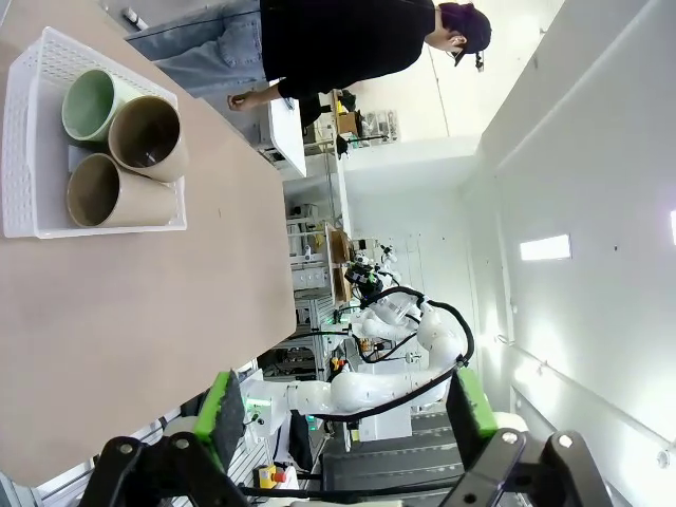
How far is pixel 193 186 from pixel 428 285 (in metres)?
4.094

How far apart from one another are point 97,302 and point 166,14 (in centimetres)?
187.2

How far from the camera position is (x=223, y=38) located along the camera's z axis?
106.6 cm

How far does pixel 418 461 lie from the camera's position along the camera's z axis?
397.4 centimetres

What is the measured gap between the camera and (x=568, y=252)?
2269 mm

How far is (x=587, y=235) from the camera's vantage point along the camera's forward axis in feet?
6.630

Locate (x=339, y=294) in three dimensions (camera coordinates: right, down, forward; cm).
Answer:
(1.6, 24.5, 263.6)

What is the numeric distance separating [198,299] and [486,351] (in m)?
4.025

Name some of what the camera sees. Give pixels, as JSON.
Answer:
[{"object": "white mesh basket", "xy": [26, 127]}]

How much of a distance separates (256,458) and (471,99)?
14.394 ft

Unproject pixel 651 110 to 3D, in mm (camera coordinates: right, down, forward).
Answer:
(1454, -687, 1241)

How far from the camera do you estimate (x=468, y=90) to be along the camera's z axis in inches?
163.44

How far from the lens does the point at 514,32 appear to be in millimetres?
3520

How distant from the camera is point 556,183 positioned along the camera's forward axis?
2.349 m

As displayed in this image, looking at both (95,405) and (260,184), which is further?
(260,184)

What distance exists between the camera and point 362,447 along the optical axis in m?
4.342

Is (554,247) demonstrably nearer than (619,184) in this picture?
No

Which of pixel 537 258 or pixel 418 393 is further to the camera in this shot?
pixel 537 258
